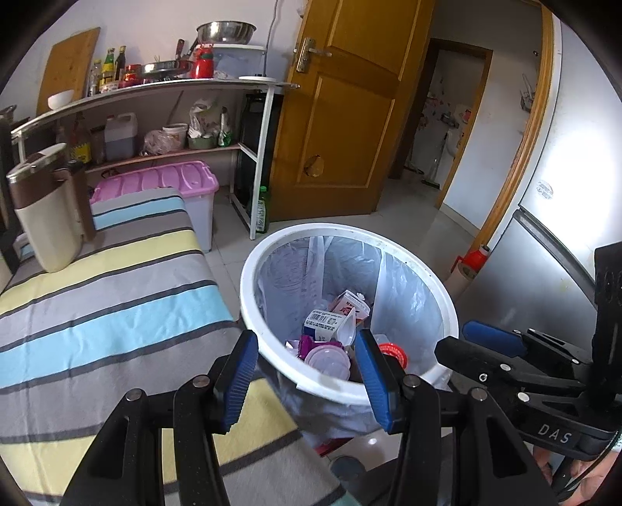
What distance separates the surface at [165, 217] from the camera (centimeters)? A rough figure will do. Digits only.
28
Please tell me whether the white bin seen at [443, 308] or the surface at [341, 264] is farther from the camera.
surface at [341, 264]
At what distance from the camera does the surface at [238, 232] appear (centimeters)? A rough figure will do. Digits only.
115
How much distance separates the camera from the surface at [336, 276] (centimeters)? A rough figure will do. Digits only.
37
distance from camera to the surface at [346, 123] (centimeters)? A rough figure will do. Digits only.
106
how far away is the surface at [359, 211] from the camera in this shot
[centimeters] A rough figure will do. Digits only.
156
